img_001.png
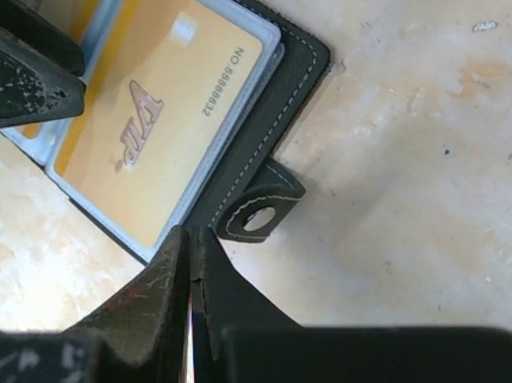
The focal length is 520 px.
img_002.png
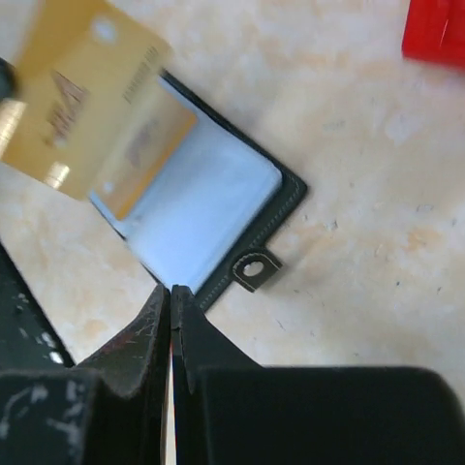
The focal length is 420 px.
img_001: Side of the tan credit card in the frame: left.
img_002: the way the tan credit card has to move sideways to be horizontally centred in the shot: right.
